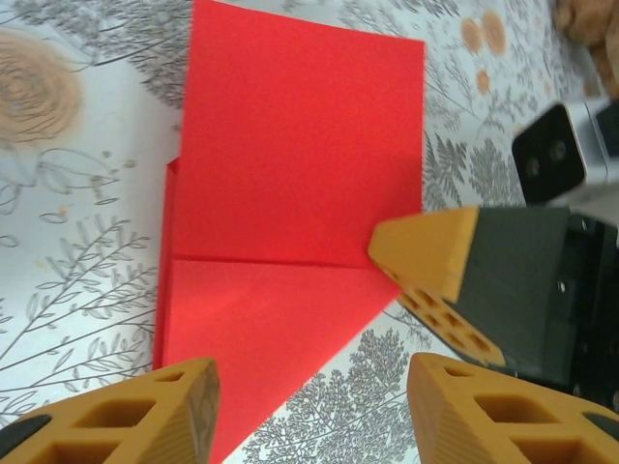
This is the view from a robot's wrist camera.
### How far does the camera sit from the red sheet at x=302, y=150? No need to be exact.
The camera is 15 cm from the red sheet at x=302, y=150.

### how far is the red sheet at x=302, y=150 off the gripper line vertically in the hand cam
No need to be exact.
Looks like 4 cm up.

